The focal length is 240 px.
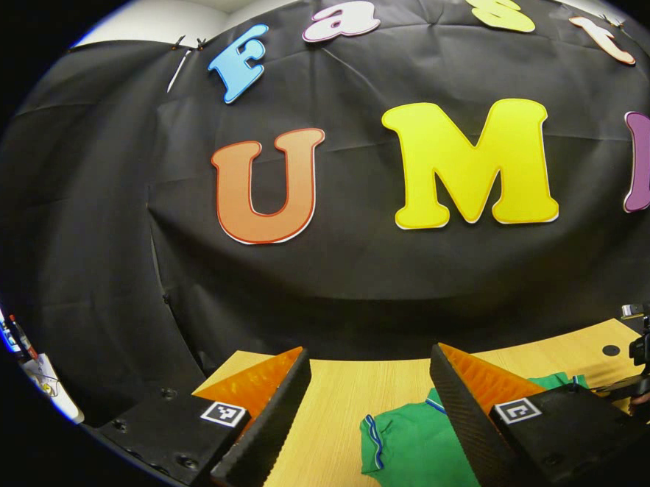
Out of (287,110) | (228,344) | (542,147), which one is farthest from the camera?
(228,344)

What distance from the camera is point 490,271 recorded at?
0.347m

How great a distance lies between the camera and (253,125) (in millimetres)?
464

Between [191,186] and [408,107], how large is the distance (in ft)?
1.762

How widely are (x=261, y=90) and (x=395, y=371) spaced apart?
0.762 m

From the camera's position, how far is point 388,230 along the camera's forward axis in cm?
40.1

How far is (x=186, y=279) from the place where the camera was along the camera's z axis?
0.575 meters

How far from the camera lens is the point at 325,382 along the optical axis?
390mm

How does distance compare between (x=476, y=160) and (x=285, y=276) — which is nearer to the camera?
(x=476, y=160)

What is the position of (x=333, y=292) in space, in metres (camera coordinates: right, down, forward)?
(0.014, 0.110, 0.456)

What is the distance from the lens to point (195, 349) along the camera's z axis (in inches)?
25.09

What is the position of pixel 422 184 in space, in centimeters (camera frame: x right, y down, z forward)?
(16.4, -11.6, 36.4)

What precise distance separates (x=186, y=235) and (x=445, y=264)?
598 mm

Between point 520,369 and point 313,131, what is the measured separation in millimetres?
672

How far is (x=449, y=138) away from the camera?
326mm

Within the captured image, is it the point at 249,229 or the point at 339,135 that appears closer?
the point at 339,135

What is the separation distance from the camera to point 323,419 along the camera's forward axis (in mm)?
293

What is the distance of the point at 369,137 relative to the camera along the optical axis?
38.1 centimetres

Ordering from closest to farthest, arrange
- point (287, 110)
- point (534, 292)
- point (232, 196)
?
point (534, 292)
point (287, 110)
point (232, 196)

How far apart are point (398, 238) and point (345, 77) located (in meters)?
0.386

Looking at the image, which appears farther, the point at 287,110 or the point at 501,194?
the point at 287,110

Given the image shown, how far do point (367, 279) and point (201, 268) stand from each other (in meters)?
0.421

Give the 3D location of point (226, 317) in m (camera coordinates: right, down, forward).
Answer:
(-0.275, 0.222, 0.574)
